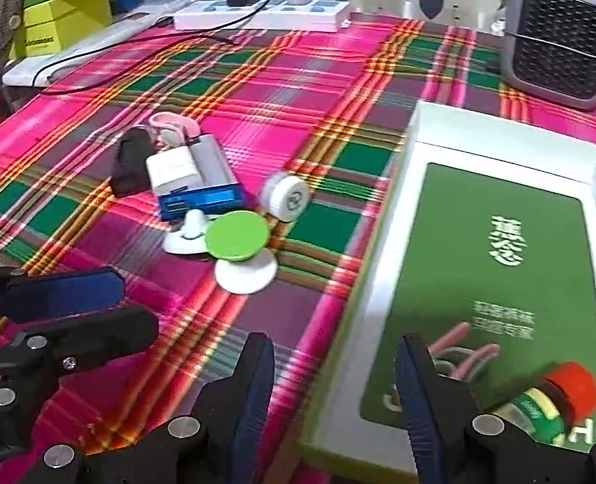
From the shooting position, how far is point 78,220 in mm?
276

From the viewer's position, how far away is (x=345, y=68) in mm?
412

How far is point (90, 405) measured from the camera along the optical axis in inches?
7.10

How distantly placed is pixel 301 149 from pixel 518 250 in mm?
171

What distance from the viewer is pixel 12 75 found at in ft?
1.879

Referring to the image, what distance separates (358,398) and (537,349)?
0.092m

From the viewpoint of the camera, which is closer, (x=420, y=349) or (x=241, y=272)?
(x=420, y=349)

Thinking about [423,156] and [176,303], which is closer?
[176,303]

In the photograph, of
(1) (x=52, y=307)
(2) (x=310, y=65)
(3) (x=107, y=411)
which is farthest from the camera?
(2) (x=310, y=65)

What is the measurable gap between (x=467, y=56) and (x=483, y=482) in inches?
19.21

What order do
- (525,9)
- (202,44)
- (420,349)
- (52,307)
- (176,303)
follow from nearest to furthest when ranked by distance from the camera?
(420,349)
(52,307)
(176,303)
(525,9)
(202,44)

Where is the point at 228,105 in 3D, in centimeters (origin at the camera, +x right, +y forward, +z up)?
(-6.4, 36.7, 12.3)

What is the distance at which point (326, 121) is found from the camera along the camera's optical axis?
338 mm

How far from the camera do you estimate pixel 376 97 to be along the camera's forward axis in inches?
14.33

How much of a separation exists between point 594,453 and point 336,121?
12.26 inches

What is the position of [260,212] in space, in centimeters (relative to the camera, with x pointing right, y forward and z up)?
(-2.4, 26.6, 1.8)

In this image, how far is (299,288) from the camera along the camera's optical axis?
22.3 cm

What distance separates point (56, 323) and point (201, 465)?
0.084 m

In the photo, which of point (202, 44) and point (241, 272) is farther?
point (202, 44)

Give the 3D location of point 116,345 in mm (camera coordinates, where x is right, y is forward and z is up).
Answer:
(-66, 140, -37)

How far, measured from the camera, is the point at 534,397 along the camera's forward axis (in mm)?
135

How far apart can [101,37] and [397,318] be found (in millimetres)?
681

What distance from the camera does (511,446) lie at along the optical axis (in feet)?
0.220
